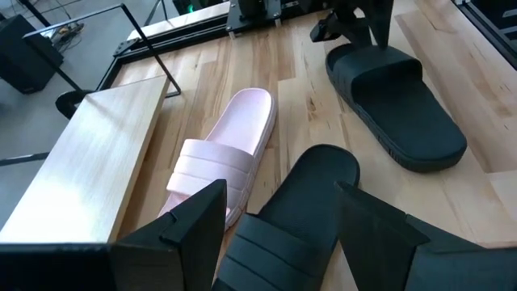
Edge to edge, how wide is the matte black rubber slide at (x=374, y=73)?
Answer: Roughly 9.2 centimeters.
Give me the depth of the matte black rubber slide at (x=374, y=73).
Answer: About 33.9 centimeters.
